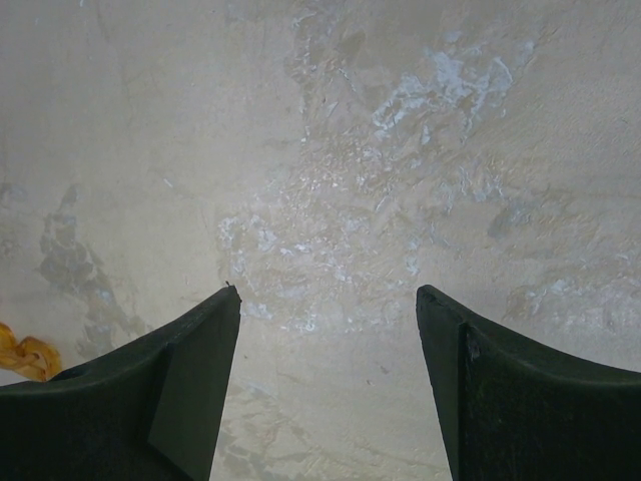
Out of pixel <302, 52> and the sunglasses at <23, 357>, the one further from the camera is the sunglasses at <23, 357>.
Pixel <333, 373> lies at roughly 0.261 m from the camera.
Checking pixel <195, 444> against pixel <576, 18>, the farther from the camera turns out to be pixel <576, 18>.
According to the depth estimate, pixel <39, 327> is 0.408 m from the camera.
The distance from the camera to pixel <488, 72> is 0.180 m.
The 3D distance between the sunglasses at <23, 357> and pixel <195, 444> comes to 0.441 m.
